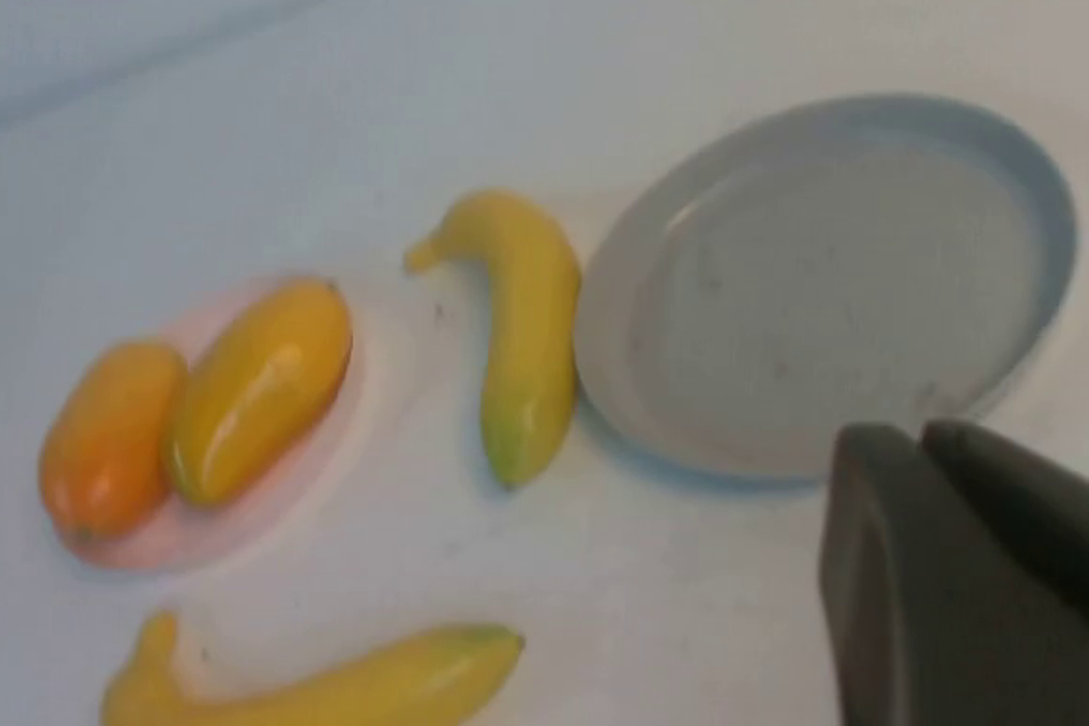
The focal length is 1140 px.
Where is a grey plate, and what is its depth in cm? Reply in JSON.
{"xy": [857, 257], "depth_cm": 45.0}
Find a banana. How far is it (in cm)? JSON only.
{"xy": [490, 227], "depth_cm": 54.4}
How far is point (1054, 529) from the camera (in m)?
0.092
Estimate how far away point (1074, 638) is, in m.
0.078
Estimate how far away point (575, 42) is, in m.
0.694
